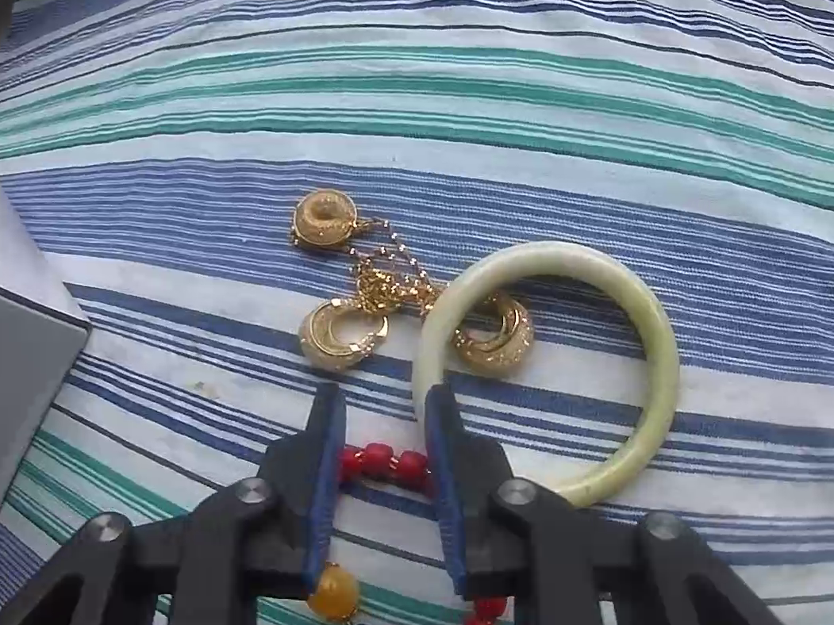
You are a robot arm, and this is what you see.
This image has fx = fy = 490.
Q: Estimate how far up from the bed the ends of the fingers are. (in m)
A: 0.016 m
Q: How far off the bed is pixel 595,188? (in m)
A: 0.000 m
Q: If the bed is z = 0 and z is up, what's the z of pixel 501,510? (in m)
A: 0.060 m
